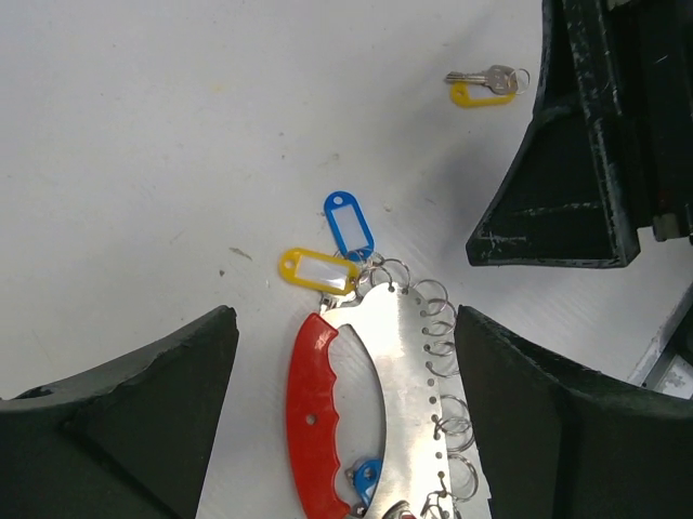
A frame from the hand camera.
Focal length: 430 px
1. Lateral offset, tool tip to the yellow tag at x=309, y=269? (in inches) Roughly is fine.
1 in to the left
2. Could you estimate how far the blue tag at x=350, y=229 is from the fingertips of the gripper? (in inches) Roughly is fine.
Roughly 5 in
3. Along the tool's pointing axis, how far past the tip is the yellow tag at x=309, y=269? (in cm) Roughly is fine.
Roughly 8 cm
